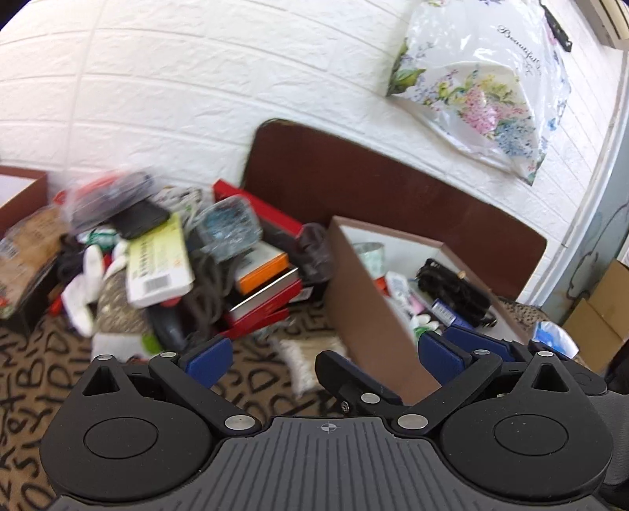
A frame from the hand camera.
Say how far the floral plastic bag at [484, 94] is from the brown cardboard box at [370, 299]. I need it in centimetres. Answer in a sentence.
Going straight from the floral plastic bag at [484, 94] to the brown cardboard box at [370, 299] covers 42.4 cm.
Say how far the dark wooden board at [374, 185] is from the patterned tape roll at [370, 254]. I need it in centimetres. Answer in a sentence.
Going straight from the dark wooden board at [374, 185] to the patterned tape roll at [370, 254] covers 13.0 cm.
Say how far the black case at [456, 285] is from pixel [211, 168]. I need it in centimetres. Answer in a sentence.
Going straight from the black case at [456, 285] to pixel [211, 168] covers 44.4 cm.
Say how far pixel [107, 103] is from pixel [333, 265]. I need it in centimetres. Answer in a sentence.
Going straight from pixel [107, 103] to pixel [333, 265] covers 44.2 cm.
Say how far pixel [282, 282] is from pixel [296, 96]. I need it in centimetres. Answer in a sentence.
Going straight from pixel [282, 282] to pixel [296, 96] covers 28.3 cm.
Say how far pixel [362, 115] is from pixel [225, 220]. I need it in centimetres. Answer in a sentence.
Going straight from pixel [362, 115] to pixel [225, 220] covers 30.6 cm.
